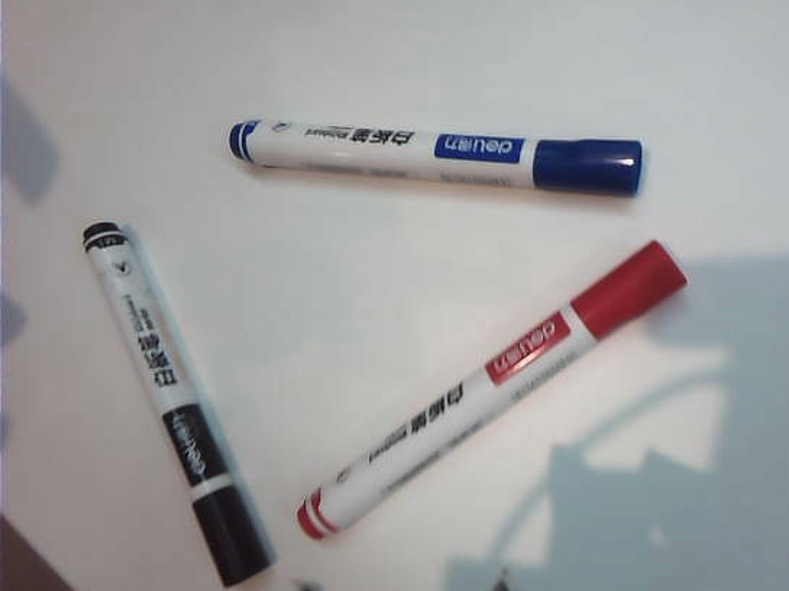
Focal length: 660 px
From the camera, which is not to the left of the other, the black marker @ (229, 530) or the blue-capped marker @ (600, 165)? the blue-capped marker
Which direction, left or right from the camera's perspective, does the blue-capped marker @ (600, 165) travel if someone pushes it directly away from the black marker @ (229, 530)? right
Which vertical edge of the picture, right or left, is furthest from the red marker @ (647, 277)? left
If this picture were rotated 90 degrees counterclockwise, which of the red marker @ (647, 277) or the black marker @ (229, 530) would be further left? the red marker
